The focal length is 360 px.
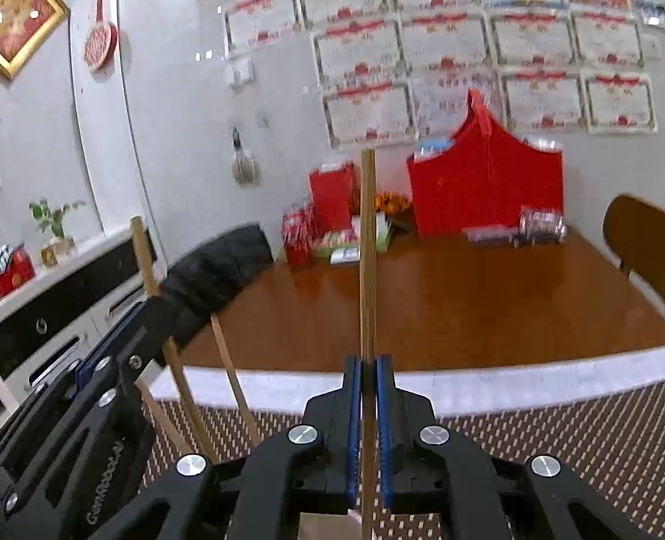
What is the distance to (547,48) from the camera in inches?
28.04

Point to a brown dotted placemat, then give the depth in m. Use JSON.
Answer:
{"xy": [628, 474], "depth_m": 0.188}

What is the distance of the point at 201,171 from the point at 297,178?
347 mm

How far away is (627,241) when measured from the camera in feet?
2.00

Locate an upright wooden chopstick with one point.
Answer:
[366, 266]

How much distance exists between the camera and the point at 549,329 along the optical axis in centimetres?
40.2

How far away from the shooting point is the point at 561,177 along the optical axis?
705 mm

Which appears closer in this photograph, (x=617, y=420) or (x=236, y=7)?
(x=617, y=420)

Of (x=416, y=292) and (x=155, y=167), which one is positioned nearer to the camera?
(x=416, y=292)

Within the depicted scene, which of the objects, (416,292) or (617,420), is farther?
(416,292)

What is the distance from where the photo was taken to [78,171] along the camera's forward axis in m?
1.12

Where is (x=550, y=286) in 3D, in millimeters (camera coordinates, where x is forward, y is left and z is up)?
(499, -345, -26)

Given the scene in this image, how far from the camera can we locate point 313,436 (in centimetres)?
7.6

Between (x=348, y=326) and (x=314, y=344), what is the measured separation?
2.55 inches

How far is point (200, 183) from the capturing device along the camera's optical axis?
1.14 m

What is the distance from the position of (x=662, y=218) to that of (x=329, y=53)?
92.8 centimetres

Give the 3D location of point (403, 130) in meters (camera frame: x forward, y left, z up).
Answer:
(0.916, -0.188, 0.381)

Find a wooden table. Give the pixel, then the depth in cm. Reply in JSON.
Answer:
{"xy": [454, 301], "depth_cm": 53.1}

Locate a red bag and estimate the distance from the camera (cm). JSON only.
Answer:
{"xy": [483, 185], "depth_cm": 76.5}

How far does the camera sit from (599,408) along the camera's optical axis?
10.66 inches

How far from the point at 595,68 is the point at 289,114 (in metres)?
0.91
